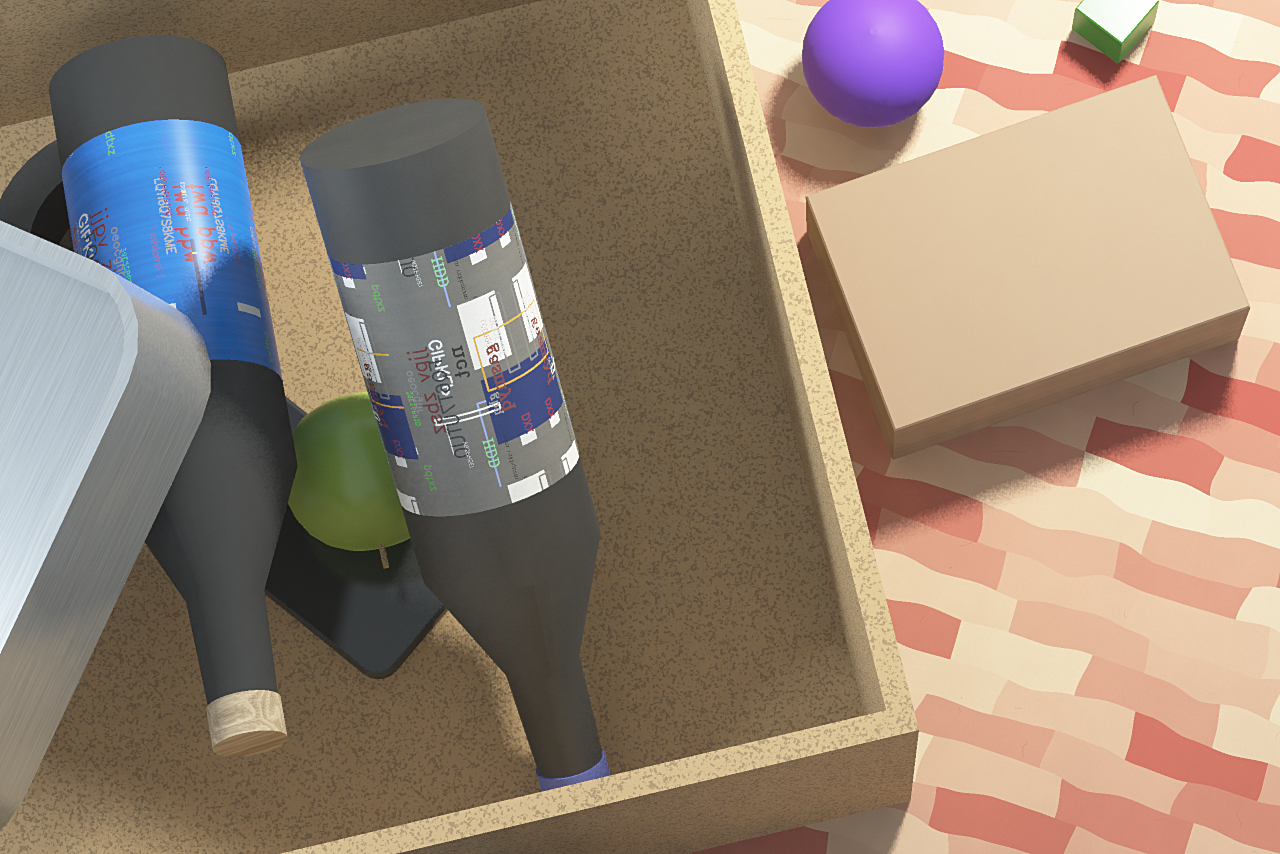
distance from the box @ <1025, 266> to the ball @ <872, 60>, in m?
0.11 m
Does the gap between the lens and the bottle @ <468, 401> exceed 1.9 m? Yes or no?
No
How far into the scene is the point at <1269, 289>, counting from the camera, in m?
1.70 m
The ball @ <872, 60>: less than 1.2 m from camera? Yes or no?
No
Roughly how far is the point at <867, 784> from the bottle @ <468, 401> in the actual scene, in m?
0.23 m
